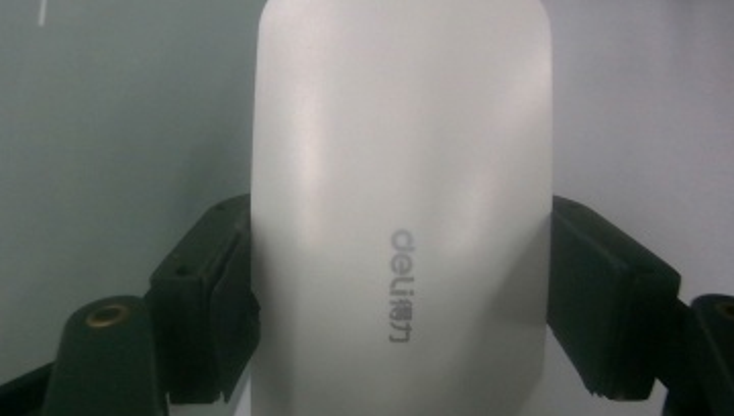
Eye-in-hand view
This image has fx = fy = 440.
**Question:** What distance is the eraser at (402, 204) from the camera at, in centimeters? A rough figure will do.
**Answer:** 8

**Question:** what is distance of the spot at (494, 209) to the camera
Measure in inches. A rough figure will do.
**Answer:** 3

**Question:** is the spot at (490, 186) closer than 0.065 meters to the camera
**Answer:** Nope.

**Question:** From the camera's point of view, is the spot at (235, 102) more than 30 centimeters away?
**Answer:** Nope.

